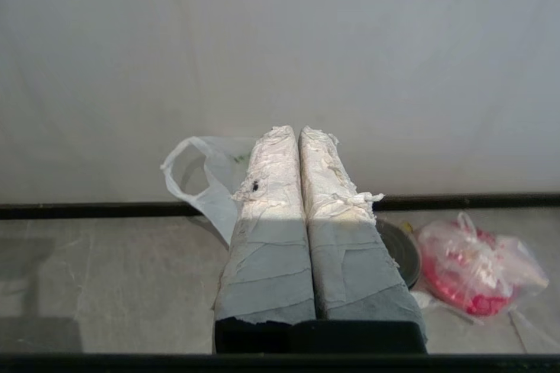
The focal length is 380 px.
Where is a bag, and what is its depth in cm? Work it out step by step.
Pixel: (483, 273)
Endpoints: (429, 289), (517, 238)
Size in pixels = √((517 − 429)² + (289 − 238)²) = 102 px
Real size ≈ 20.2 cm
Depth = focal length × real size ÷ size in pixels = 380 × 20.2 ÷ 102 = 75.3 cm
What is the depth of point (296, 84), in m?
0.66
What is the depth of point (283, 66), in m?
0.63
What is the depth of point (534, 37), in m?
0.60
